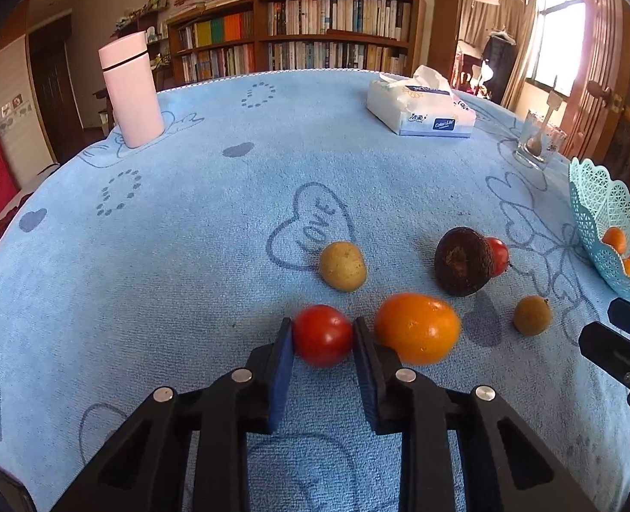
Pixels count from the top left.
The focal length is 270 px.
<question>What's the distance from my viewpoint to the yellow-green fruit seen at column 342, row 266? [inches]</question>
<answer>5.3 inches.</answer>
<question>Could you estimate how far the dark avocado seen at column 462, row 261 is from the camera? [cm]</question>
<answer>13.5 centimeters.</answer>
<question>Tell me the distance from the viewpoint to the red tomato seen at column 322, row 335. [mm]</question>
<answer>105 millimeters.</answer>
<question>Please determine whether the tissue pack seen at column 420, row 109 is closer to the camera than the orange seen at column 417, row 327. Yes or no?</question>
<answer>No.</answer>
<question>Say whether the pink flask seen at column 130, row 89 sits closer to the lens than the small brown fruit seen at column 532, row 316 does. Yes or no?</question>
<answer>No.</answer>
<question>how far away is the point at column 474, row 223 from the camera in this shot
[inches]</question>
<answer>7.3 inches.</answer>
